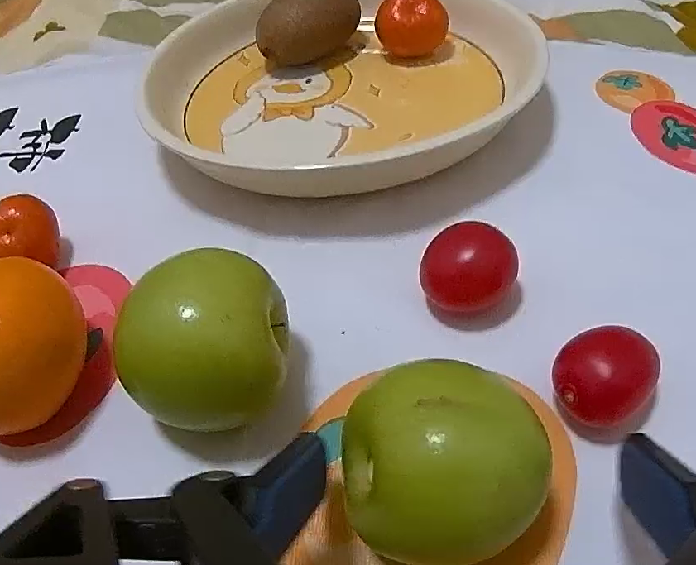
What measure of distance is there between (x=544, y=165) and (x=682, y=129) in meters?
0.083

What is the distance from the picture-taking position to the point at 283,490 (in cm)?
11.1

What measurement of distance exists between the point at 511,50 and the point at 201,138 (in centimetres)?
15.7

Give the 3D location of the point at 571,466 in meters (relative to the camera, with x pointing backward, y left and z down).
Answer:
(-0.166, -0.064, 0.054)

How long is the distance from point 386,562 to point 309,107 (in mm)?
211

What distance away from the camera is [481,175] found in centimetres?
25.3

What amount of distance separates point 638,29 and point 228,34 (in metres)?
0.535

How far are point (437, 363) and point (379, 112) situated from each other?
181mm

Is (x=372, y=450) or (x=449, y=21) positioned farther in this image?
(x=449, y=21)

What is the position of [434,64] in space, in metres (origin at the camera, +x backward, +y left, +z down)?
(-0.307, -0.042, -0.114)

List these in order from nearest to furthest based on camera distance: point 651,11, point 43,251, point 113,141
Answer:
point 43,251, point 113,141, point 651,11

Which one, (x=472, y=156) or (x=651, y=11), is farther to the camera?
(x=651, y=11)

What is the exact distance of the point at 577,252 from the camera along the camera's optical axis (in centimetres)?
22.1

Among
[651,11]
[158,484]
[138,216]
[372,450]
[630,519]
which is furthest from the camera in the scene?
[651,11]

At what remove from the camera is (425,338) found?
20.3 centimetres

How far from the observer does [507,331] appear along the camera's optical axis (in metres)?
0.201

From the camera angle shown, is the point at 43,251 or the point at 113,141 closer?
the point at 43,251

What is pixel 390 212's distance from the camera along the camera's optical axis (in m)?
0.243

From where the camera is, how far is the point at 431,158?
0.223 m

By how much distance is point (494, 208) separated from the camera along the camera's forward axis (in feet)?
0.789

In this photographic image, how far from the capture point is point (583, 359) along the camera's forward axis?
166 millimetres

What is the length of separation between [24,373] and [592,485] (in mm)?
174

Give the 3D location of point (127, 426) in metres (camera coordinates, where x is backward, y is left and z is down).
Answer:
(-0.193, 0.075, 0.046)
